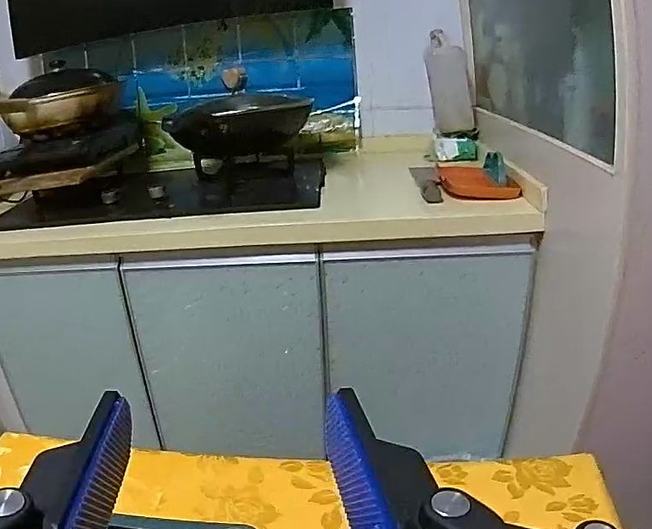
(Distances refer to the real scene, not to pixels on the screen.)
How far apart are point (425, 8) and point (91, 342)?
112.6cm

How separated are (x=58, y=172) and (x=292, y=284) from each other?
53.3 centimetres

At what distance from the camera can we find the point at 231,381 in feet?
3.230

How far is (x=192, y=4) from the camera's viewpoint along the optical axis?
1108 mm

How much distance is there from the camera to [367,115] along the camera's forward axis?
4.378ft

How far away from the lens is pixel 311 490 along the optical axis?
45.4cm

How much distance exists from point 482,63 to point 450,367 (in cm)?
72.3

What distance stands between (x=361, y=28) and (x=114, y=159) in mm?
700

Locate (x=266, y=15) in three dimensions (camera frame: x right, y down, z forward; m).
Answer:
(-0.131, -0.640, 1.233)

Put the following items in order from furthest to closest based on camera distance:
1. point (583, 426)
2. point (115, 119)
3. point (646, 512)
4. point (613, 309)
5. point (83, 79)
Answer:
point (115, 119) → point (83, 79) → point (646, 512) → point (583, 426) → point (613, 309)

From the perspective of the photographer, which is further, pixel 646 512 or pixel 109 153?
pixel 109 153

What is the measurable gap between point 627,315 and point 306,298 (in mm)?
533

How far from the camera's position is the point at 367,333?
36.76 inches

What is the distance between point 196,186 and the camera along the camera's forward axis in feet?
3.582

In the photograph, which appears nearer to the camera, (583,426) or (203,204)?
(583,426)

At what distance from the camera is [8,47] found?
123.9 cm

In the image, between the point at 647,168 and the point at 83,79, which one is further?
the point at 83,79

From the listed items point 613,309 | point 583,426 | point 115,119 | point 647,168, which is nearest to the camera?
point 647,168

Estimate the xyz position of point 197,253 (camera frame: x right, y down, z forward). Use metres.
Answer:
(-0.220, -0.020, 0.885)

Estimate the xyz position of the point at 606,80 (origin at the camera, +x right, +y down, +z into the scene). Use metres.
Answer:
(0.368, -0.229, 0.569)

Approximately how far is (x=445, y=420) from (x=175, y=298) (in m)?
0.586

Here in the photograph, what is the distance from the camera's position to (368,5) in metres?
1.221

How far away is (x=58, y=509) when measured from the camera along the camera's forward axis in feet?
0.228
